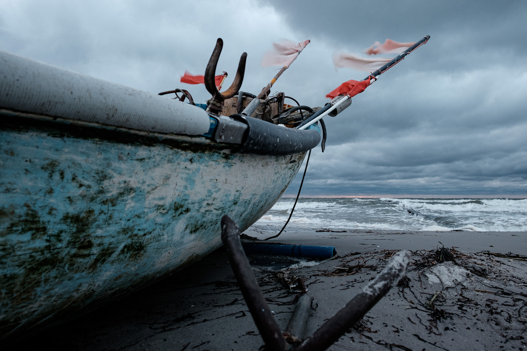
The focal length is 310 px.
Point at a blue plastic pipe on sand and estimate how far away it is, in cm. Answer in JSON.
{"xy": [289, 250], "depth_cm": 357.9}
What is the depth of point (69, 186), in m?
1.647
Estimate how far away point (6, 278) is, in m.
1.567
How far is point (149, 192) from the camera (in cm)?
191.2
